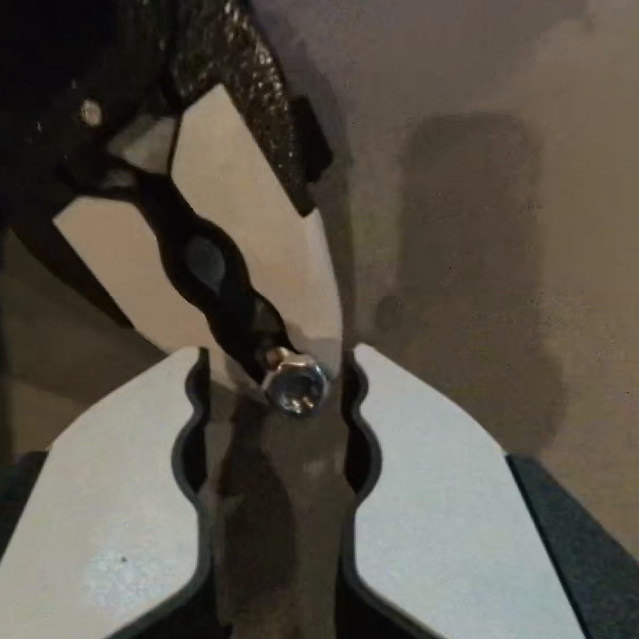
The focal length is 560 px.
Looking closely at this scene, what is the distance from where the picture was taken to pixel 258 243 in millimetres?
166

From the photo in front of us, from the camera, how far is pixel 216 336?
0.588ft

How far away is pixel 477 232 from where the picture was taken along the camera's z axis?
0.212 meters

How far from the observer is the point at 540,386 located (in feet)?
0.607

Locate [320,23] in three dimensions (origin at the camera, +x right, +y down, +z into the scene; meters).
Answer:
(-0.002, -0.128, 0.271)

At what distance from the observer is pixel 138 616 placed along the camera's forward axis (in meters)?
0.060

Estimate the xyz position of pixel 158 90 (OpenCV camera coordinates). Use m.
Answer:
(-0.045, -0.060, 0.159)

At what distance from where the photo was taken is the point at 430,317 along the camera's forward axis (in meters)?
0.203

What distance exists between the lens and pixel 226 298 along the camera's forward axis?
21.6 centimetres

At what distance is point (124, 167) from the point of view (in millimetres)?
179

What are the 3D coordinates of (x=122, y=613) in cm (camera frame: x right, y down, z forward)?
(-2.4, 3.5, 6.1)

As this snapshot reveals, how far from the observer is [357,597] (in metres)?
0.066
